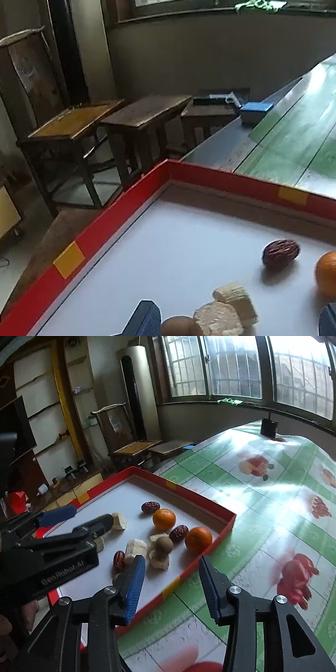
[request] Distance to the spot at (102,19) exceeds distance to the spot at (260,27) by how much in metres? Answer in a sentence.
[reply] That's about 0.40 metres.
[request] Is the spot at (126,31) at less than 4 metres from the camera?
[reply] yes
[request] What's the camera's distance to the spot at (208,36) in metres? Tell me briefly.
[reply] Depth: 1.57 metres.
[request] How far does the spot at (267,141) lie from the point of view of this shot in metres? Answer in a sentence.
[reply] Its depth is about 0.35 metres.
